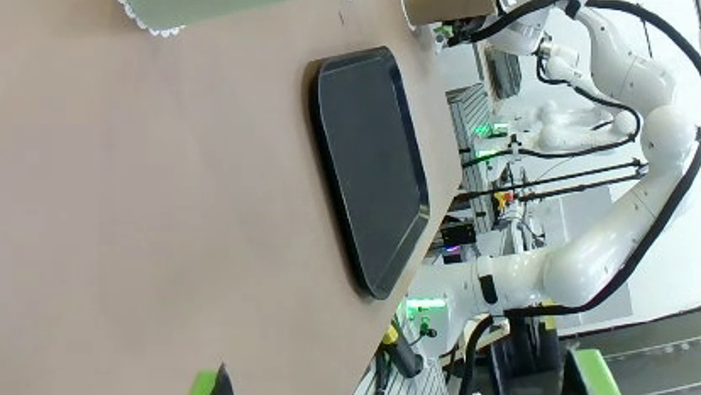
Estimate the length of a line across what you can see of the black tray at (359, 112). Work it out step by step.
Actual span: about 27.7 cm
Opposite edges: (346, 56), (399, 275)
Apparent span = sqrt((399 - 346)^2 + (275 - 56)^2) = 225 px
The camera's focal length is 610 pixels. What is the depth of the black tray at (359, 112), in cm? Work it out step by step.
Distance = focal length * actual span / apparent span = 610 * 27.7 / 225 = 75.1 cm
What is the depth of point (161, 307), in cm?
31.9
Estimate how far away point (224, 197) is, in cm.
41.2
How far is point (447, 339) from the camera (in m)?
1.196
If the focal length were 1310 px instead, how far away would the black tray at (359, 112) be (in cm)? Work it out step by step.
Distance = focal length * actual span / apparent span = 1310 * 27.7 / 225 = 161.3 cm
